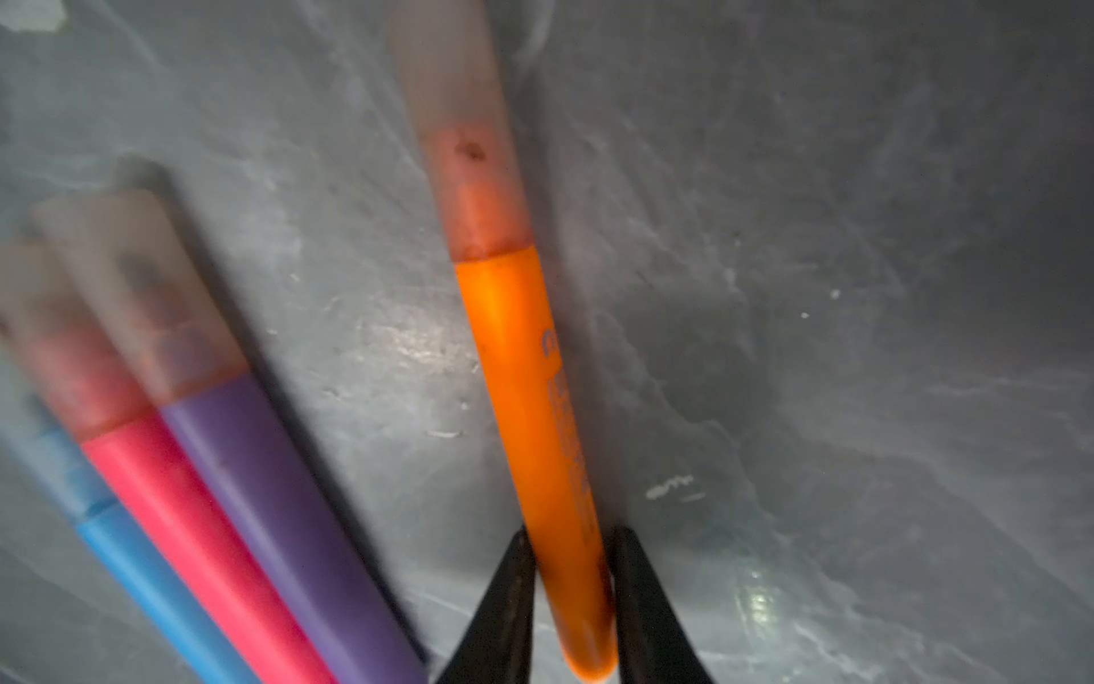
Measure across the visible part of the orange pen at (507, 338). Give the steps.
True span ≈ 1.5 cm
Edge pixels: (477, 345), (554, 328)
Apparent span = sqrt((554 - 477)^2 + (345 - 328)^2) = 79 px
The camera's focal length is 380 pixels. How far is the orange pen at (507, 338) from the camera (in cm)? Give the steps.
Depth = focal length * true span / apparent span = 380 * 1.5 / 79 = 7.2 cm
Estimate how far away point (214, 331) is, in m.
0.073
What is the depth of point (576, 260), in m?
0.075
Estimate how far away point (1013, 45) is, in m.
0.063
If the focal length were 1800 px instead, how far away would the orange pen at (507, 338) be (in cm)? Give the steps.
Depth = focal length * true span / apparent span = 1800 * 1.5 / 79 = 34.2 cm
